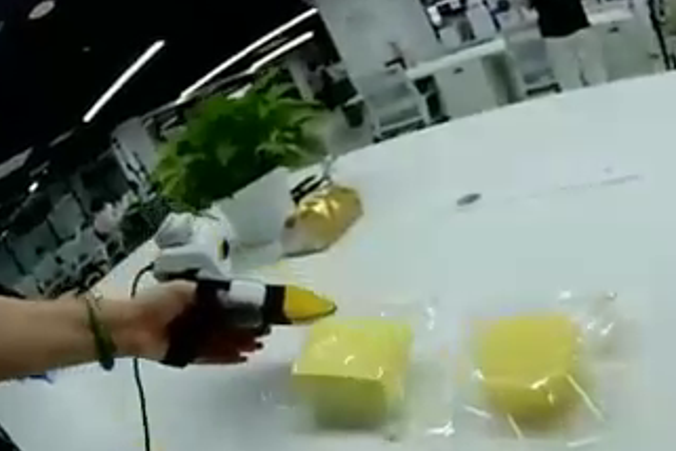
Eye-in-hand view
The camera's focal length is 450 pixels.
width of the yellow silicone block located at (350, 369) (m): 0.094
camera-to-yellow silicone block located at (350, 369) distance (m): 0.350
